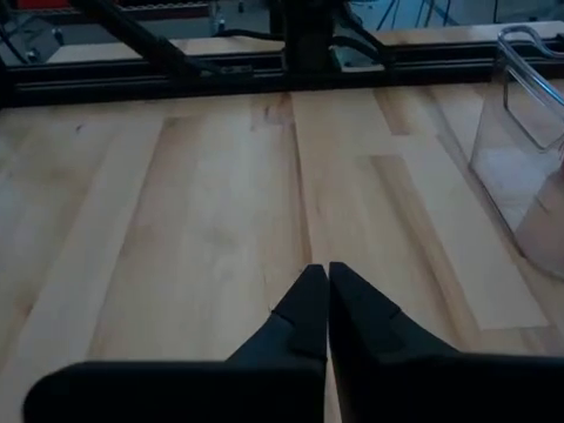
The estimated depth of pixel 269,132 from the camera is 15.1 in.
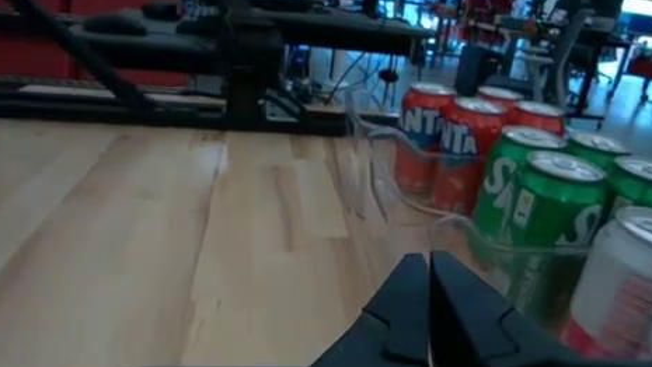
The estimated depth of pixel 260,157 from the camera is 24.2 in.
